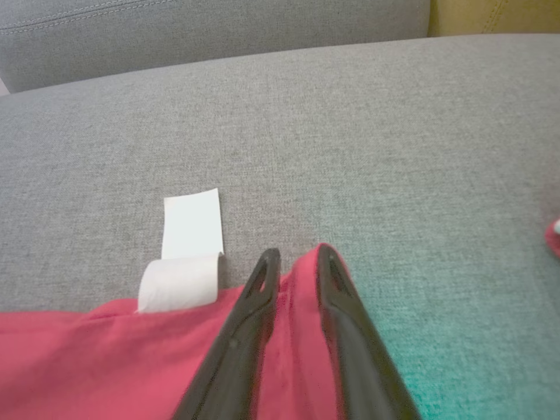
**Can you tell how far point x=145, y=105 is from the camera? Use cm. Digits only.**
17.8

**Depth to point x=475, y=357, please. Use cm. Digits only.**
9.1

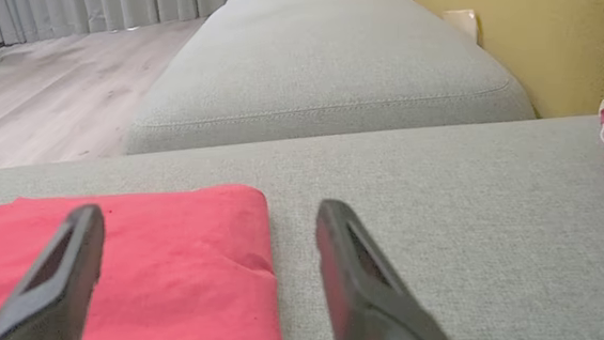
**Can you tell how far point x=195, y=65 is from the camera? Use cm. Digits only.**
86.6

**Depth to point x=422, y=248, please. Use cm. Digits only.**
30.6

